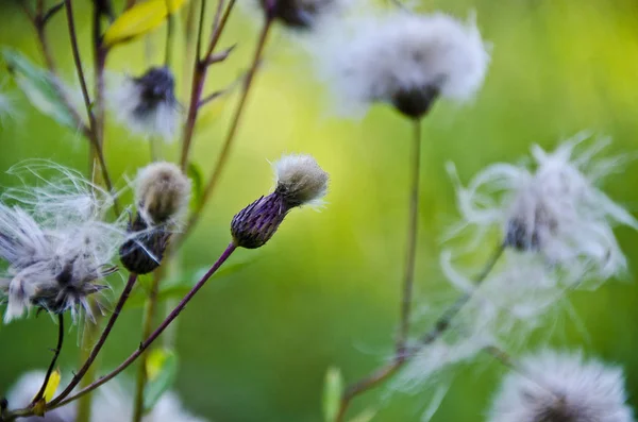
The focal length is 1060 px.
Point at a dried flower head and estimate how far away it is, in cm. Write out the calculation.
Location: (552, 209)
Edges: (454, 178), (637, 229)
Span in the image = √((637 - 454)² + (229 - 178)²) = 190 px
Actual span ≈ 4.7 cm
Distance = focal length × actual span / span in the image = 1060 × 4.7 / 190 = 26.2 cm
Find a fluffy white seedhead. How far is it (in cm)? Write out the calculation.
Location: (402, 61)
Edges: (319, 61), (487, 61)
Span in the image = 487 - 319 = 168 px
Actual span ≈ 4.4 cm
Distance = focal length × actual span / span in the image = 1060 × 4.4 / 168 = 27.8 cm
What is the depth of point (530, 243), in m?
0.247
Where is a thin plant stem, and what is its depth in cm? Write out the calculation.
Location: (412, 238)
Edges: (399, 353), (418, 119)
Span in the image = √((418 - 399)² + (353 - 119)²) = 235 px
Actual span ≈ 5.7 cm
Distance = focal length × actual span / span in the image = 1060 × 5.7 / 235 = 25.7 cm
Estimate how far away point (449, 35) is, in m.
0.273
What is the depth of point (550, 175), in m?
0.253
